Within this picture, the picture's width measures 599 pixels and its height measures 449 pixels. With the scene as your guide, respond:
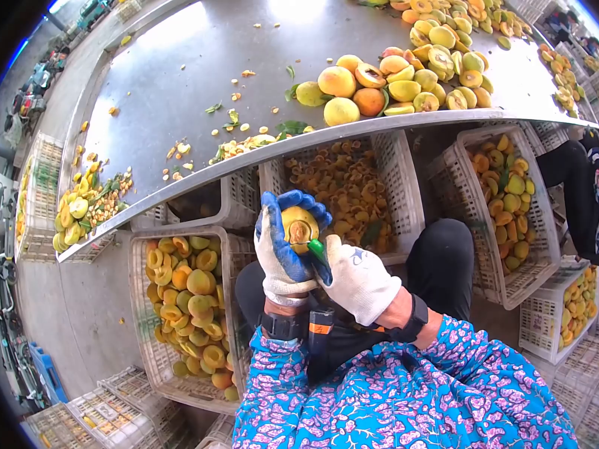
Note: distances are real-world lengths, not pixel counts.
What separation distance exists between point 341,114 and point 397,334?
13.48 inches

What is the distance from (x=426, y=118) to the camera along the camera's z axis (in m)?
0.33

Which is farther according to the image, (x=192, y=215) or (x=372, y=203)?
(x=192, y=215)

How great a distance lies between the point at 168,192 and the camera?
37.2 cm

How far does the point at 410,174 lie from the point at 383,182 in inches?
7.68

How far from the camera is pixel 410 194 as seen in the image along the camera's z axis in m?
0.50

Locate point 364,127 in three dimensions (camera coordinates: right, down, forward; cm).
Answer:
(10.1, -15.6, 33.2)

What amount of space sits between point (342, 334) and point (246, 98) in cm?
50.4

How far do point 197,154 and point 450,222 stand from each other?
1.618 feet

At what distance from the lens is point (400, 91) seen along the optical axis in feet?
1.11

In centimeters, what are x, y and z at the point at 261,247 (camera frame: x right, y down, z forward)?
(-4.7, 2.8, 27.7)

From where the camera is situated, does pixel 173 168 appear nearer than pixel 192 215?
Yes

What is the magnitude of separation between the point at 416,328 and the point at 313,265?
15.4cm

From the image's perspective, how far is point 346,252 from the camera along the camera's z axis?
268mm

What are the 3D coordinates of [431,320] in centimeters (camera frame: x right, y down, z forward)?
(16.0, 11.7, 23.0)

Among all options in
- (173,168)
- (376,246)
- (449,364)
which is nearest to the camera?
(449,364)

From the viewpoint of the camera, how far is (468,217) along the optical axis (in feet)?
1.83

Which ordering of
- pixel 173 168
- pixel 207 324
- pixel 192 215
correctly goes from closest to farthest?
pixel 173 168, pixel 207 324, pixel 192 215

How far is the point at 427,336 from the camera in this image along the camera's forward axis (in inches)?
8.64

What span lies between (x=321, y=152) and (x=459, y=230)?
23.20 inches

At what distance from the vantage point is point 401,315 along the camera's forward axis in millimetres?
230

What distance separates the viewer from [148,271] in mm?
573
